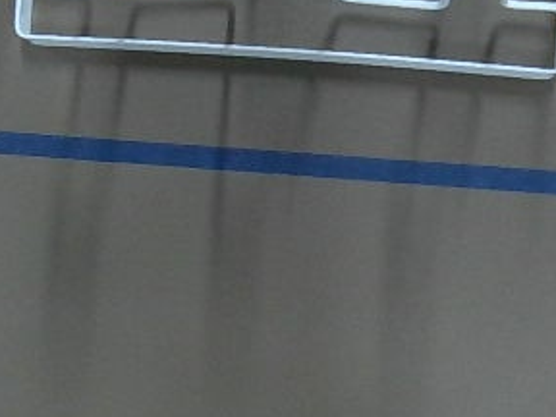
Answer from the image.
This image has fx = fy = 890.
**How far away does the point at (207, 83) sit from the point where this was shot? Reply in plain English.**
The depth of the point at (207, 83) is 38.1 cm.

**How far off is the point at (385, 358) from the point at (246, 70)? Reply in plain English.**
The distance separating the point at (246, 70) and the point at (385, 358) is roughly 13.4 cm.

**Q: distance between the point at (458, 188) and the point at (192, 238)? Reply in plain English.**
A string stretched from the point at (458, 188) to the point at (192, 238) would measure 11.4 cm.

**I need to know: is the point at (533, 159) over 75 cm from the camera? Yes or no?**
No.

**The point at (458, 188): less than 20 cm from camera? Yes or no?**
No.

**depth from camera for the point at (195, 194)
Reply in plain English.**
The distance between the camera and the point at (195, 194) comes out to 38.1 cm.

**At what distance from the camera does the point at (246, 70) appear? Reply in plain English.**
Seen from the camera, the point at (246, 70) lies at a depth of 37.9 cm.

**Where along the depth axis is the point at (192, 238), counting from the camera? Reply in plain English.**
From the viewpoint of this photo, the point at (192, 238) is 38.1 cm away.

